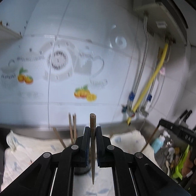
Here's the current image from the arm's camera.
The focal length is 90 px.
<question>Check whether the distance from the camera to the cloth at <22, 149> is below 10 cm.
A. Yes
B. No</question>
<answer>B</answer>
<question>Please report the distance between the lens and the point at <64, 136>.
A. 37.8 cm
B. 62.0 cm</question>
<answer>A</answer>
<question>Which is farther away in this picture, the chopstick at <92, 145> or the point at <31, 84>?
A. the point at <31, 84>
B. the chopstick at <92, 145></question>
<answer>A</answer>
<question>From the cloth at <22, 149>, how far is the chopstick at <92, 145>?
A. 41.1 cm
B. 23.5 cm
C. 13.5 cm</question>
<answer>A</answer>
